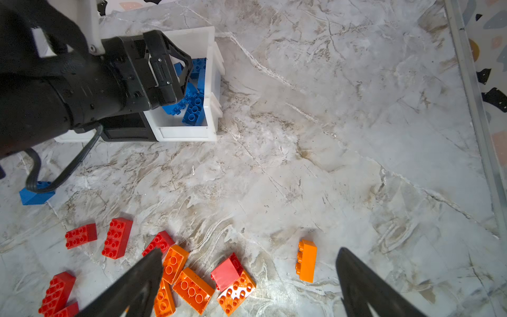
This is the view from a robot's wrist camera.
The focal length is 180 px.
**Question:** At what distance from the camera does the orange brick at (x=191, y=287) appear?
Options: 30 centimetres | 59 centimetres | 229 centimetres | 116 centimetres
**Answer:** 30 centimetres

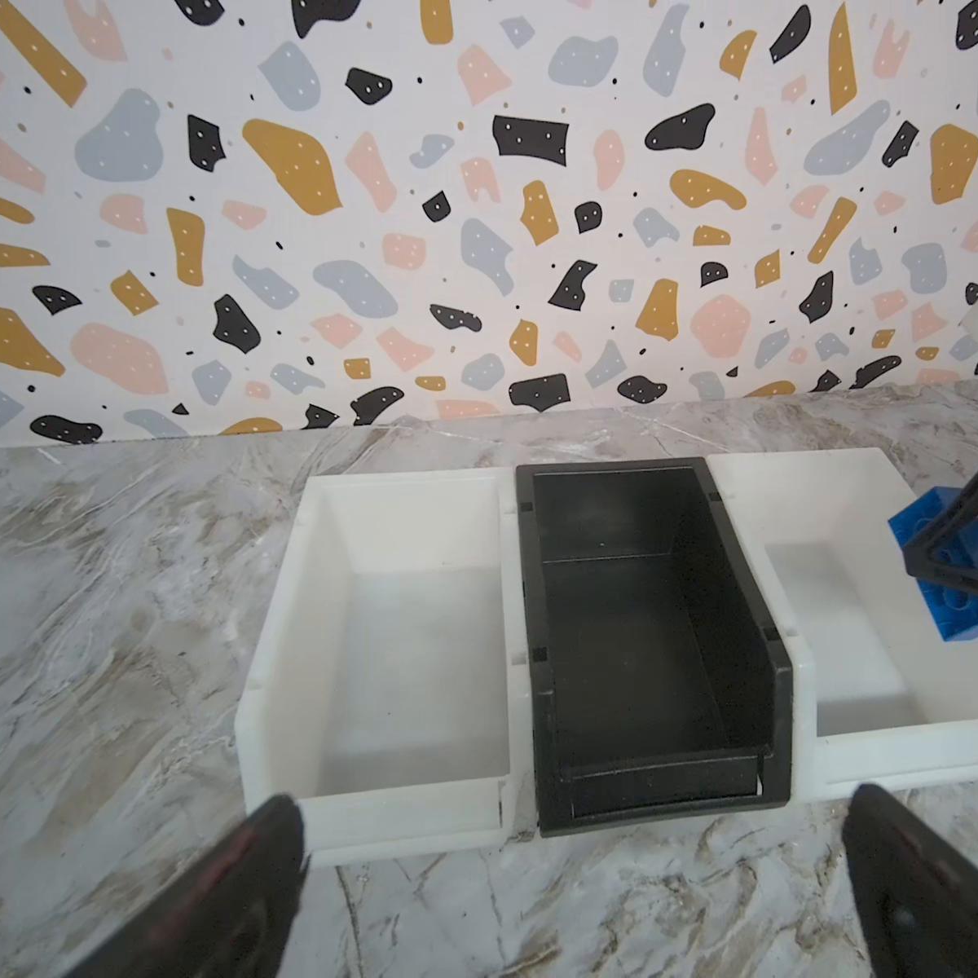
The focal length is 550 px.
**Question:** At what distance from the camera does the black bin appear?
Options: 33 centimetres | 51 centimetres
**Answer:** 33 centimetres

